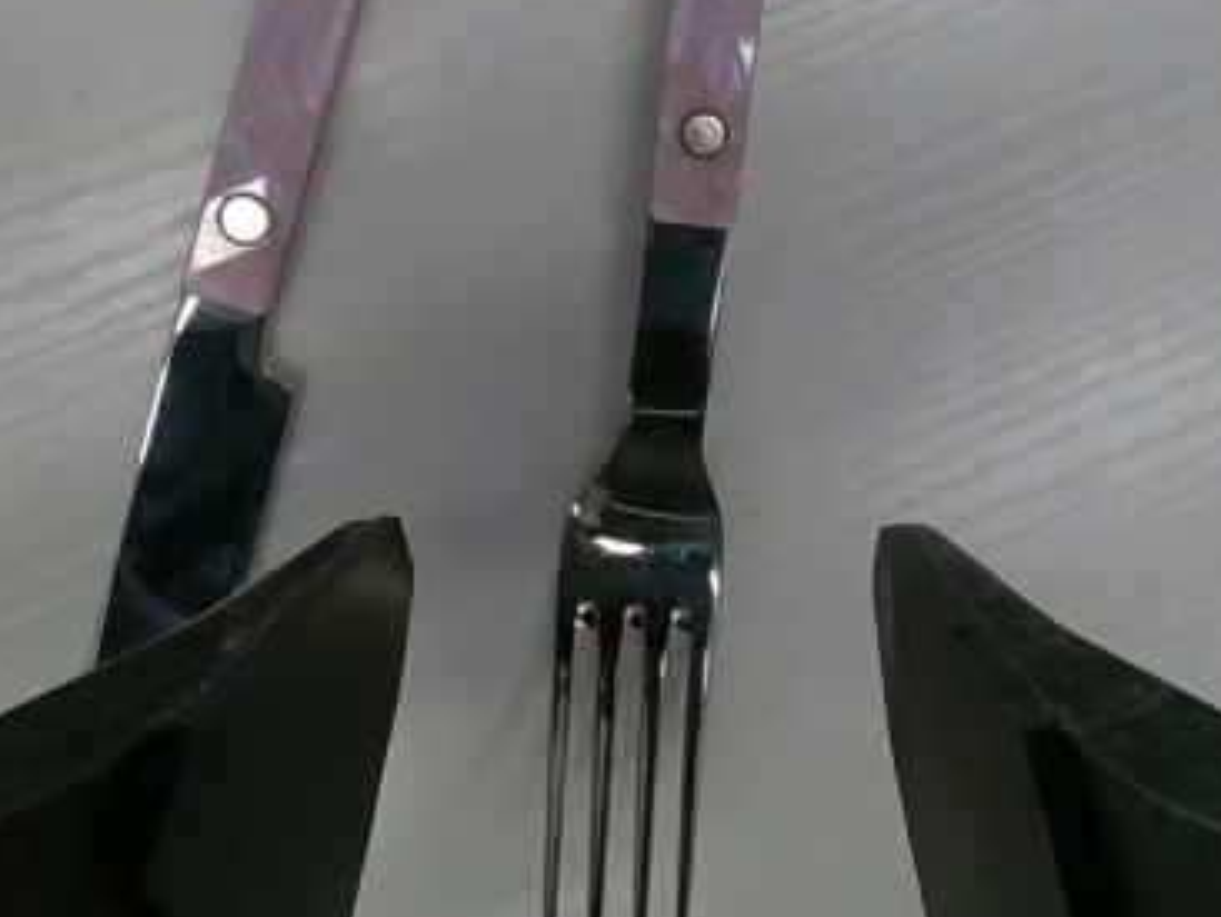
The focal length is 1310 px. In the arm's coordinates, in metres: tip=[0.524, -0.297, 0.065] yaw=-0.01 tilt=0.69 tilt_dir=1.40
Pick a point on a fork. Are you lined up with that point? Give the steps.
Fork: pixel (675, 318)
Going straight down, the gripper lands at: (614, 462)
Offset right in the image: about 0.009 m
Offset up in the image: about 0.020 m
Image right, in the arm's axes = (cos(yaw), sin(yaw)) = (cos(-0.01), sin(-0.01)) = (1.000, -0.010)
Image up, in the arm's axes = (-sin(yaw), cos(yaw)) = (0.010, 1.000)
Move = offset right * image right + offset up * image up = 0.009 * (1.000, -0.010) + 0.020 * (0.010, 1.000) = (0.009, 0.020) m
New position = tip + move = (0.524, -0.297) + (0.009, 0.020) = (0.533, -0.277) m
Length of the move = sqrt(0.009^2 + 0.020^2) = 0.022 m
Lined up (within 0.02 m)? 0.022 >= 0.02, so no
